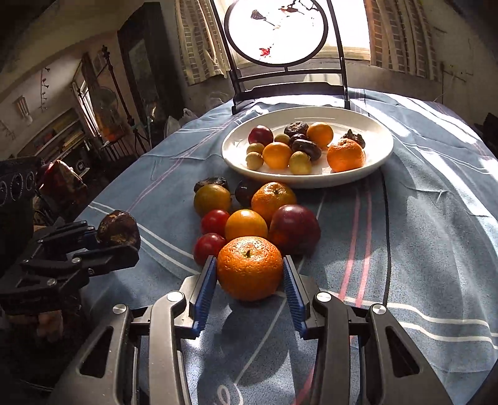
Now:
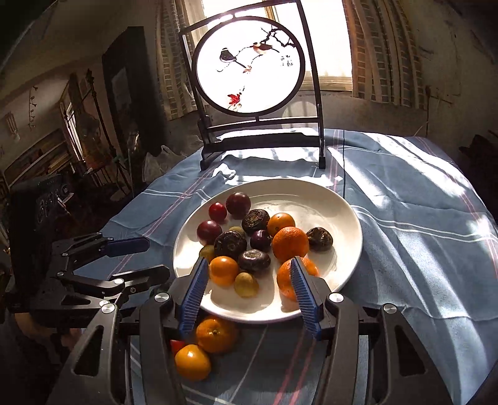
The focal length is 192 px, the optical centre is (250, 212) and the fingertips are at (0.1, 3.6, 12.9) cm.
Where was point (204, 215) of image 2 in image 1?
[246, 130]
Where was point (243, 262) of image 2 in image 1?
[296, 144]
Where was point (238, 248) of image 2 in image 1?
[288, 141]
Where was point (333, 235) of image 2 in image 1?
[366, 142]
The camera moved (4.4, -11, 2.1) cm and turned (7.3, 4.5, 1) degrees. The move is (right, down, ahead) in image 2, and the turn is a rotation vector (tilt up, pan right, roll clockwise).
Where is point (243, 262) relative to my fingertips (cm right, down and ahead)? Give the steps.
In image 1: (296, 144)
Lens distortion: small
Corrected for the turn = (296, 144) rotated by (-7.3, -4.5, -1) degrees = (278, 171)
Parallax in y = 171 − 262 = -91 px
Pixels from centre = 171 − 212 = -41 px
Depth = (focal length × move down − pixels from centre × move ahead) ÷ parallax = (192 × (-11) − (-41) × 2.1) ÷ (-91) = (-2112 − (-86.1)) ÷ (-91) = -2025.9 ÷ (-91) = 22.3 cm
Right of the camera = (x − centre x) × depth ÷ focal length = (243 − 250) × 22.3 ÷ 192 = -0.8 cm
Down from the camera = (y − centre y) × depth ÷ focal length = (262 − 212) × 22.3 ÷ 192 = 5.8 cm
From the fingertips = (right, down, depth) − fingertips = (-0.8, 5.8, 22.3) − (0.1, 3.6, 12.9) = (-0.9, 2.2, 9.4) cm
Between the fingers? no
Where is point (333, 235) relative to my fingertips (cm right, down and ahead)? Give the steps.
In image 1: (366, 142)
Lens distortion: too large to triangulate
Estimated depth ≈ 24.4 cm
Right of the camera ≈ 11.3 cm
Down from the camera ≈ 3.2 cm
From the fingertips = (right, down, depth) − fingertips = (11.3, 3.2, 24.4) − (0.1, 3.6, 12.9) = (11.2, -0.4, 11.5) cm
Between the fingers? no
